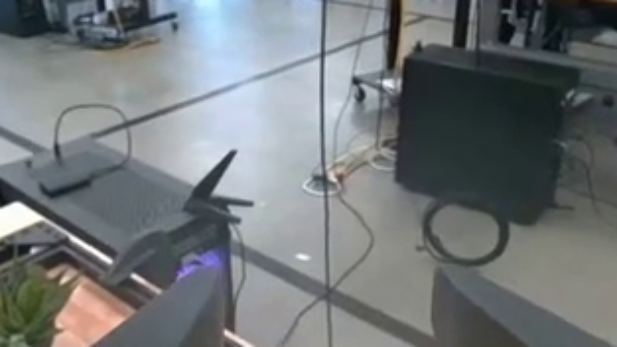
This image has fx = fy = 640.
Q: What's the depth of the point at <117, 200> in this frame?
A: Approximately 1.27 m.
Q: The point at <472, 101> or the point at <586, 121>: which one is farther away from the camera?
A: The point at <586, 121>.
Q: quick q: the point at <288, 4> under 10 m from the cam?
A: Yes.
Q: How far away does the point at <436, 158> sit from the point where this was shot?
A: Approximately 2.54 m.
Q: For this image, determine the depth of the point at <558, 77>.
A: Approximately 2.25 m.
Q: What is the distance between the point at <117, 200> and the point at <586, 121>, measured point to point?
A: Approximately 2.56 m.
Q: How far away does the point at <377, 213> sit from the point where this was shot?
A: Approximately 2.54 m.
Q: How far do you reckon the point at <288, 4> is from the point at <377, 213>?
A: Approximately 3.56 m.
